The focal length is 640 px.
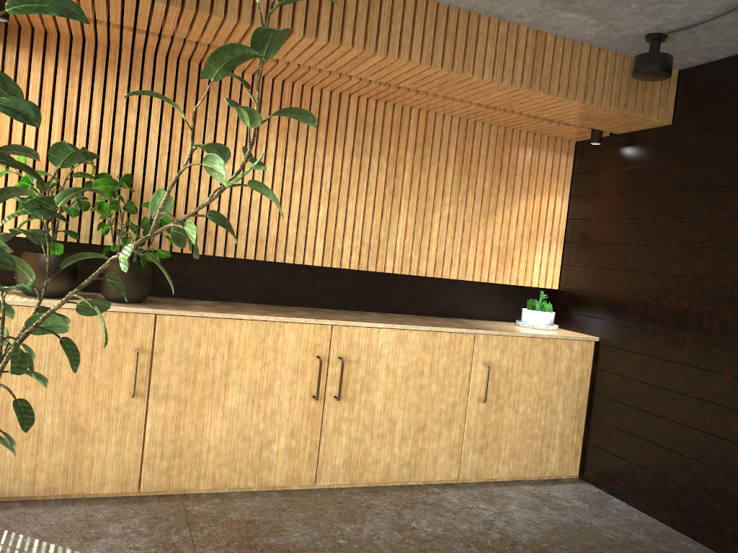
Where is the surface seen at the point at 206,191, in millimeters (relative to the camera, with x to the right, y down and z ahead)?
(-1239, -651, 4873)

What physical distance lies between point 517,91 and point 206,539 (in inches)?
143

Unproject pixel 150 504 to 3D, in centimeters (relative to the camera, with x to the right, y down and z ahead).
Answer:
(-143, 149, 418)

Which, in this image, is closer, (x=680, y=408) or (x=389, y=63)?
(x=389, y=63)

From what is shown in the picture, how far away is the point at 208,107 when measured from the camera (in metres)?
4.83

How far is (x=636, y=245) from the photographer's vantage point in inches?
210

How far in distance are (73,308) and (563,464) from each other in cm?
415

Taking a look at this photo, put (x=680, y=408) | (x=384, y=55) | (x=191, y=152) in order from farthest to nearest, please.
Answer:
(x=680, y=408) > (x=384, y=55) > (x=191, y=152)

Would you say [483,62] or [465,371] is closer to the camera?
[483,62]

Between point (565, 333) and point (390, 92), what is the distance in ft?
8.53

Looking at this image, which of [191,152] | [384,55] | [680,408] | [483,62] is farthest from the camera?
[680,408]

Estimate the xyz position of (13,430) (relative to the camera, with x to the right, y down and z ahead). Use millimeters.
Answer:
(-2202, 957, 3957)

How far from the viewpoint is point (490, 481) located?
17.5ft

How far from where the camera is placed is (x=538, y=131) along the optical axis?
5.83 m

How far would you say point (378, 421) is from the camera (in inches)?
192

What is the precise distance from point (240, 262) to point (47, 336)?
5.33 feet

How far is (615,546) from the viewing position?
14.2ft

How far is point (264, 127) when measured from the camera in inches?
197

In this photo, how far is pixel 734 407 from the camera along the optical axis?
172 inches

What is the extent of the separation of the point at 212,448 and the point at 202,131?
233 cm

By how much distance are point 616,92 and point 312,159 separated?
239 cm

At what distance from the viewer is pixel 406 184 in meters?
5.49

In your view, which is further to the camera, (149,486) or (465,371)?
(465,371)
